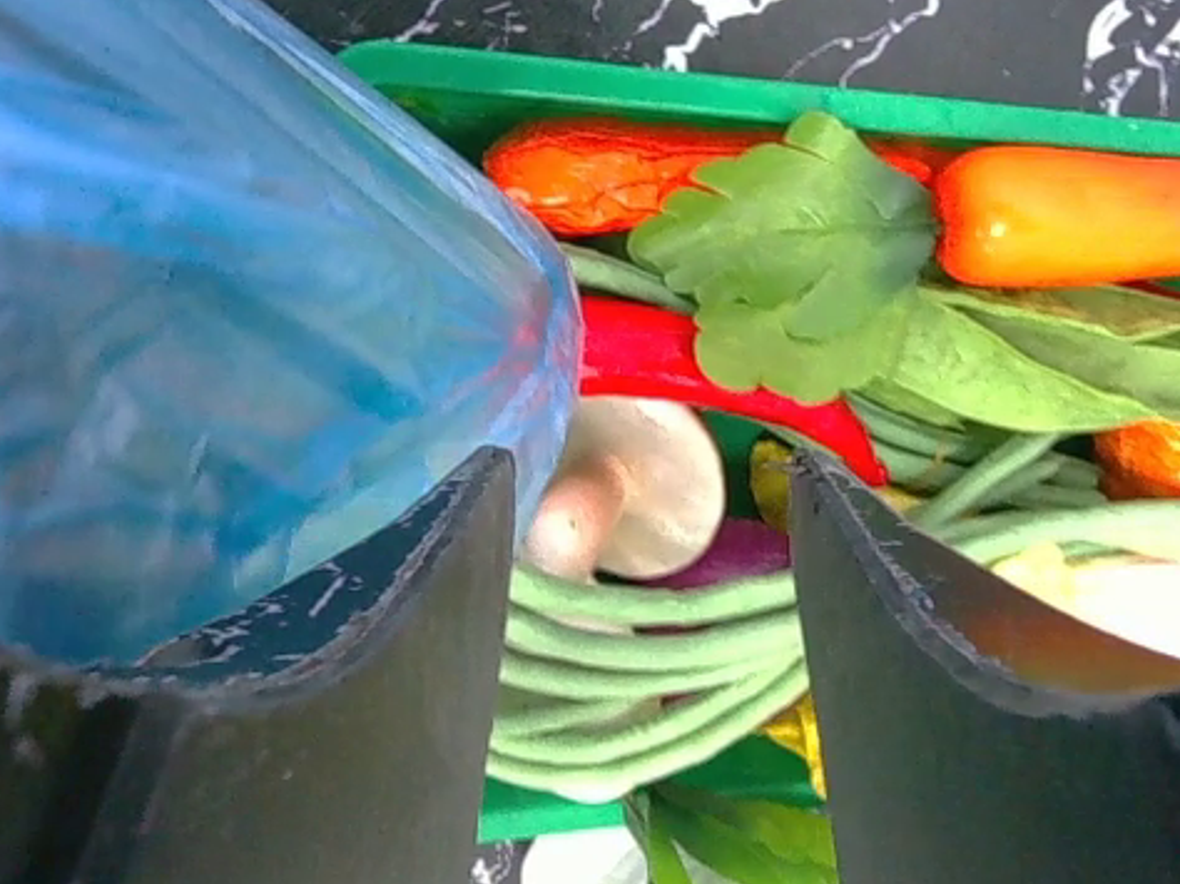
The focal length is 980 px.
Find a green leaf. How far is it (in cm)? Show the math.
Pixel: (802, 230)
Endpoints: (717, 162), (870, 315)
Span in the image = √((870 − 717)² + (315 − 162)²) = 216 px
Actual span ≈ 6.6 cm
Depth = focal length × actual span ÷ span in the image = 980 × 6.6 ÷ 216 = 29.9 cm
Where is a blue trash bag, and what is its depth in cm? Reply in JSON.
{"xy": [195, 310], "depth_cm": 9.1}
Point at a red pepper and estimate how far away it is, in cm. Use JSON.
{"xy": [638, 347], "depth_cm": 29.4}
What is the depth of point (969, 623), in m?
0.081
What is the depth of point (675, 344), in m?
0.296
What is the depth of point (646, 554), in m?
0.324
